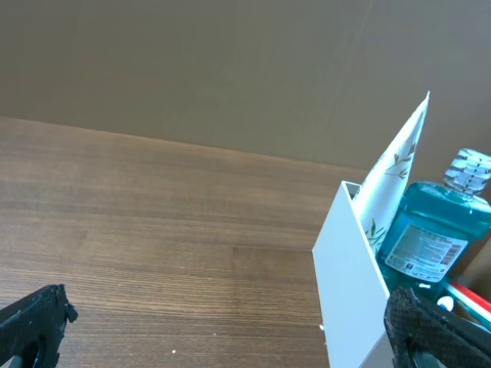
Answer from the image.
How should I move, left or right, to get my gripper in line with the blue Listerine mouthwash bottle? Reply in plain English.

From what I can see, right.

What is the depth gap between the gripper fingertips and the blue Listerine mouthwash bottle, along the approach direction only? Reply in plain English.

19.2cm more.

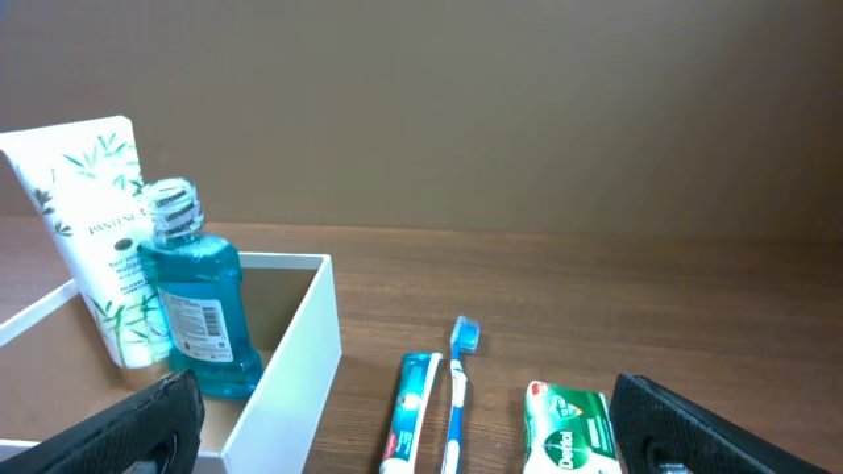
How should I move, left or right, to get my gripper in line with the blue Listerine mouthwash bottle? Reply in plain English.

From what I can see, left.

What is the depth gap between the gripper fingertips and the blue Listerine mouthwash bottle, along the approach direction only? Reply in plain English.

17.7cm more.

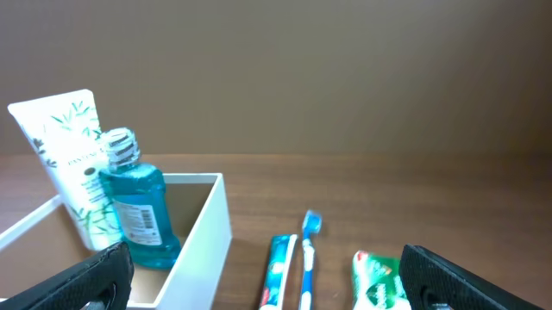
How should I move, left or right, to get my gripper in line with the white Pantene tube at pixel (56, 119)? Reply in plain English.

From what I can see, left.

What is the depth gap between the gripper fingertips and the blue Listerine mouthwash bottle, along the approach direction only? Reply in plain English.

17.7cm more.

